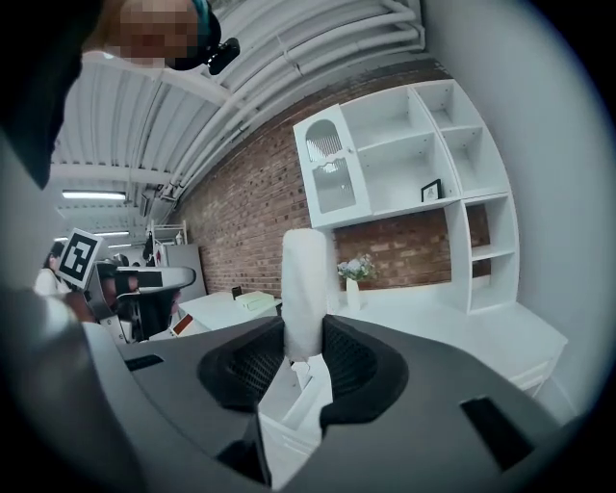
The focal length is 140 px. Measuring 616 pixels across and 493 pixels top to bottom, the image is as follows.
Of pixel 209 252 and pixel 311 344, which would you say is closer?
pixel 311 344

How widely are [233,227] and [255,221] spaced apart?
15.16 inches

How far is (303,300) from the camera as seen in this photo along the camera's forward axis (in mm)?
97

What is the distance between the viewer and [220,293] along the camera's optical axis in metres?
1.74

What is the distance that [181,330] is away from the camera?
106.8 cm

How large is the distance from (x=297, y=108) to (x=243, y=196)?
1062mm

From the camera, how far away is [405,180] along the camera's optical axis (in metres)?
0.71

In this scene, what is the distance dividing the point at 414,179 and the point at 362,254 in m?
0.57

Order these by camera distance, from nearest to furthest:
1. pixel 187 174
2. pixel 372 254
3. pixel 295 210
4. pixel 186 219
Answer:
pixel 372 254
pixel 295 210
pixel 187 174
pixel 186 219

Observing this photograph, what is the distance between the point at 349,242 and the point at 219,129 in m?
1.80

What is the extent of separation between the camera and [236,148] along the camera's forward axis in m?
1.53

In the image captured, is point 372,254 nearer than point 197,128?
Yes

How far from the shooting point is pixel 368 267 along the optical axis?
738 mm

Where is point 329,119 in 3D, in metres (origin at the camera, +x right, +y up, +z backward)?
(0.130, 0.666, -0.646)

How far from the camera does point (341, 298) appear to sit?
92.3cm

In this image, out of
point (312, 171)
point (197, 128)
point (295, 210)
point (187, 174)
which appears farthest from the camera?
point (187, 174)

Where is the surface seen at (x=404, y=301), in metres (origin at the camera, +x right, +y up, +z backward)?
(0.581, -0.349, -0.723)

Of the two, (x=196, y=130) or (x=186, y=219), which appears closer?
(x=196, y=130)

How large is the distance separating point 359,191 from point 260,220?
101.2 centimetres

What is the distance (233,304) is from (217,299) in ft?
1.28

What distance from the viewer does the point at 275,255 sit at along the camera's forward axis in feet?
4.26

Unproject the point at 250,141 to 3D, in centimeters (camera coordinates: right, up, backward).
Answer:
(-62.4, 115.1, -139.6)

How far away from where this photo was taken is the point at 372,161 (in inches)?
27.82
